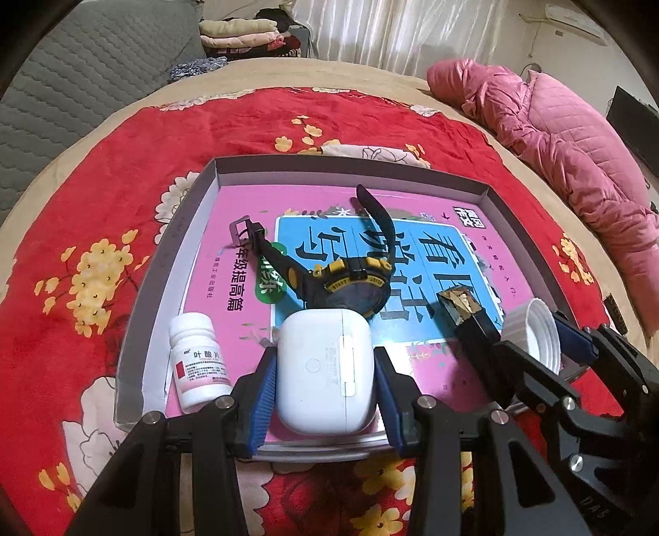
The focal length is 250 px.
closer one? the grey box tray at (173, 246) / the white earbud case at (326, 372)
The white earbud case is closest.
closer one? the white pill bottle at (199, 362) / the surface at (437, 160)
The white pill bottle at (199, 362) is closest.
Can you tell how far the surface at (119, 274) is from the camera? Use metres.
Maybe 0.151 m.
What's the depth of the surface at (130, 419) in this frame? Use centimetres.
It's 7.8 cm away.
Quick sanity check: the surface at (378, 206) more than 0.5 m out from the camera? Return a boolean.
False
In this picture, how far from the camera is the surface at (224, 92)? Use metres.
About 0.435 m from the camera.
